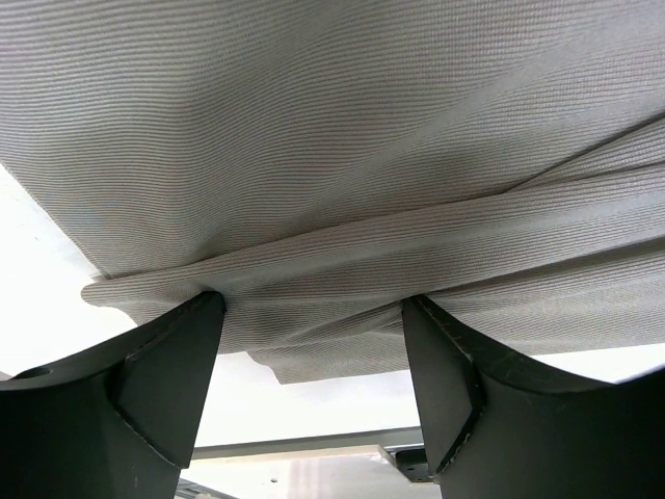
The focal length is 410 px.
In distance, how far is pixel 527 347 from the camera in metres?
0.163

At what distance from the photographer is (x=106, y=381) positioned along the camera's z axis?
74 mm

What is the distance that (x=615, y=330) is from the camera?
0.500 feet

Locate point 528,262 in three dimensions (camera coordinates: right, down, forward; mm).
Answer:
(61, 3, 122)

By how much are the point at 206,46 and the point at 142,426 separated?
8.0 cm

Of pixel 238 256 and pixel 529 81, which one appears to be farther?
pixel 238 256

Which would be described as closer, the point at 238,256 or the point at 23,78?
the point at 23,78

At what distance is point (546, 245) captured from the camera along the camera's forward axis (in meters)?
0.116

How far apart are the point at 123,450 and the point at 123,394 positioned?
0.45 inches

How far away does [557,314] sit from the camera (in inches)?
5.88

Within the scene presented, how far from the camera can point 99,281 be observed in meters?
0.139

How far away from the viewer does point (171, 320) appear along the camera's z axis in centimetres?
11.1

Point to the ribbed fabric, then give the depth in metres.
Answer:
(333, 156), 0.097 metres

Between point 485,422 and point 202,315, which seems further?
point 202,315

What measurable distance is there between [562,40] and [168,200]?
9.6cm

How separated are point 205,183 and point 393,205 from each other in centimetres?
5.0

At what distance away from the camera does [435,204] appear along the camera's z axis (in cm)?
11.0

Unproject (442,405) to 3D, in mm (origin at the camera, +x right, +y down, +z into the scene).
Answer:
(28, 36, 97)
